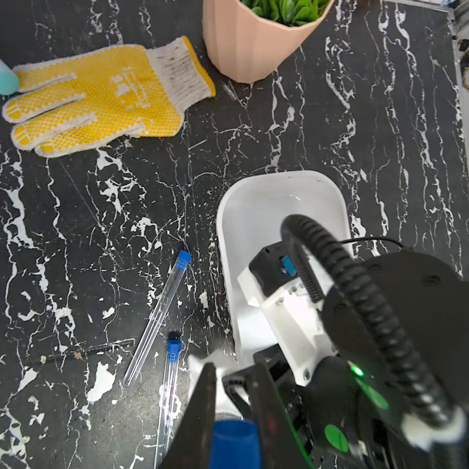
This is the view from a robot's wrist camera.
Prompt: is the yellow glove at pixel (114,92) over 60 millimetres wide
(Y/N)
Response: Y.

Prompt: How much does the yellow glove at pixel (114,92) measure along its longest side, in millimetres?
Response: 232 millimetres.

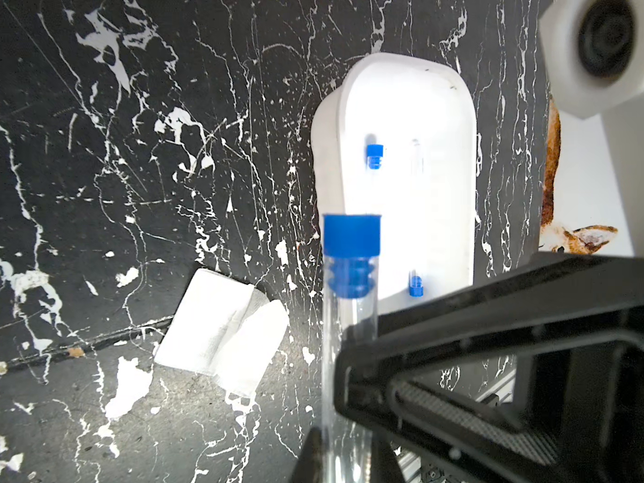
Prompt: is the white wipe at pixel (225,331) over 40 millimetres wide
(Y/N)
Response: Y.

